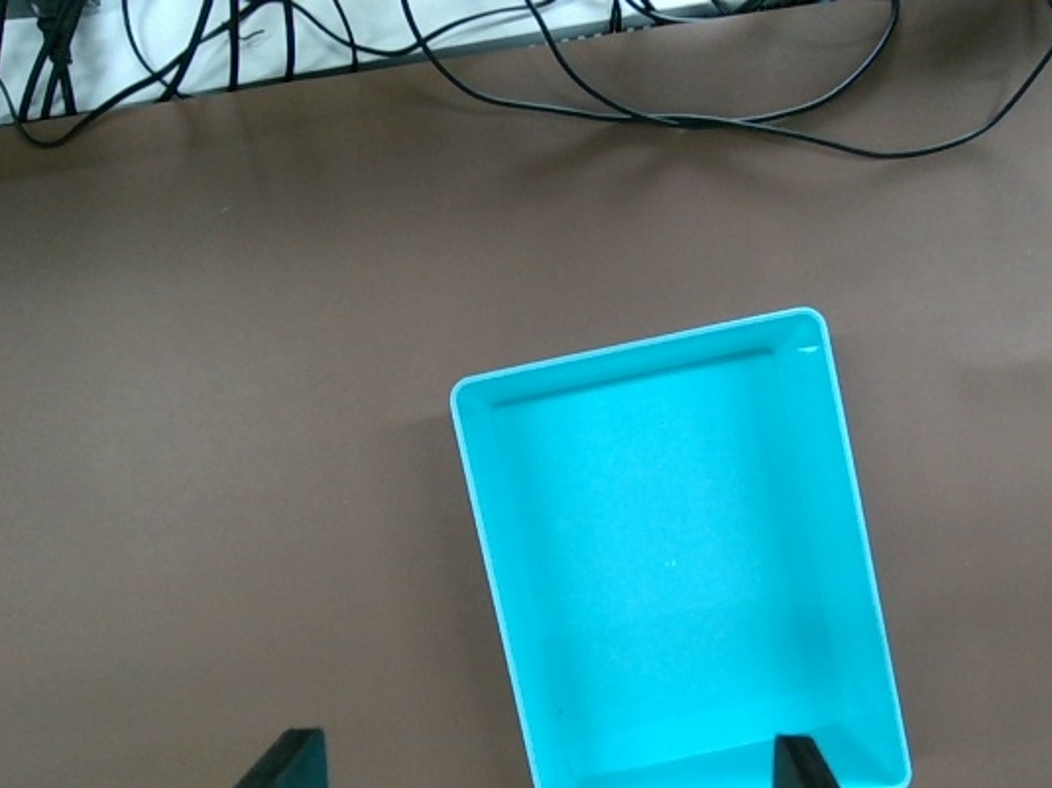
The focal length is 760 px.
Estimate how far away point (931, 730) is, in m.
0.59
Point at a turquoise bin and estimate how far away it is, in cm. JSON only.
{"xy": [669, 515], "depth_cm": 58.1}
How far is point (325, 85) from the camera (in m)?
0.57
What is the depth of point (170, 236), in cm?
57.2
